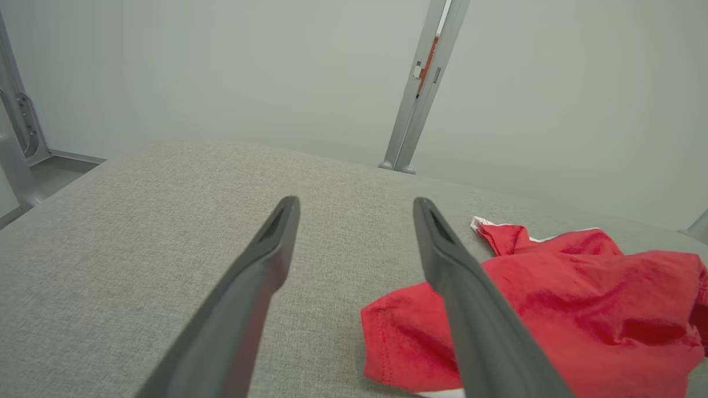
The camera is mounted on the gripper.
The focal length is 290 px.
pixel (468, 46) z distance from camera: 616 mm
estimated depth of pixel (332, 133): 736 mm
pixel (398, 337) z-depth: 188 mm
3D distance between pixel (529, 14) and pixel (398, 337): 707 mm
pixel (561, 95) distance from viewpoint: 666 mm
